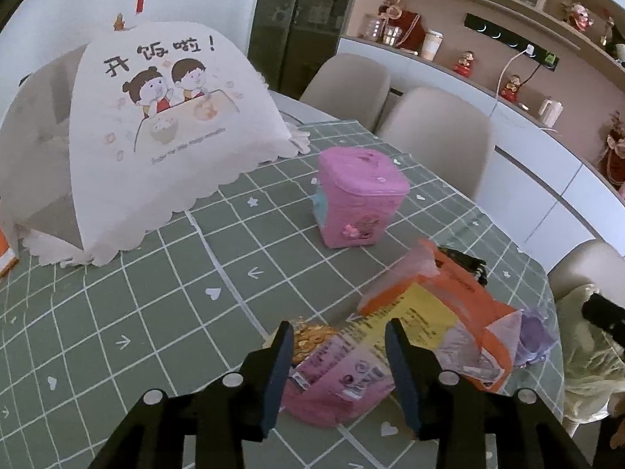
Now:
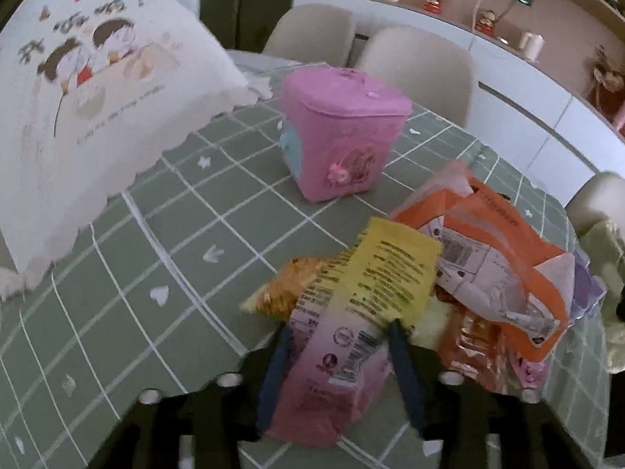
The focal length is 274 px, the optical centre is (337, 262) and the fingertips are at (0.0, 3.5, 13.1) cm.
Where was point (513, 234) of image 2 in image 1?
[470, 300]
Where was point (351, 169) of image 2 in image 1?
[360, 228]
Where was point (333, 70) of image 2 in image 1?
[358, 146]
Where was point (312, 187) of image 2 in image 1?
[331, 237]
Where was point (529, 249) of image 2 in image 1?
[482, 312]
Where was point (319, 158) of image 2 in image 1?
[338, 218]
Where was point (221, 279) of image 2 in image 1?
[259, 290]
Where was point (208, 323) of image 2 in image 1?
[247, 318]
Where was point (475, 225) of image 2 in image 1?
[438, 294]
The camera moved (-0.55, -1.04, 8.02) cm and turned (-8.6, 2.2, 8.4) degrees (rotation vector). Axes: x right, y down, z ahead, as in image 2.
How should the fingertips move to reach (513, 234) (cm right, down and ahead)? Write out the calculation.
In image 1: (470, 300)
Lens distortion: too large to triangulate
Depth by eye ≈ 17.3 cm
Right of the camera ≈ 13.1 cm
Down from the camera ≈ -2.1 cm
Offset = (right, down, depth) - fingertips = (13.1, -2.1, 17.3) - (0.0, 3.5, 13.1) = (13.1, -5.6, 4.2) cm
If I closed now, would that point be between the fingertips? no
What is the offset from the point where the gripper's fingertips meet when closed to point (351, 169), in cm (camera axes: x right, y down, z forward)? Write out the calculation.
In image 1: (360, 228)
Lens distortion: too large to triangulate
Depth by eye ≈ 19.1 cm
Right of the camera ≈ 1.0 cm
Down from the camera ≈ -6.8 cm
Offset = (right, down, depth) - fingertips = (1.0, -6.8, 19.1) - (0.0, 3.5, 13.1) = (1.0, -10.3, 6.0) cm
If I closed now, would that point be between the fingertips? no
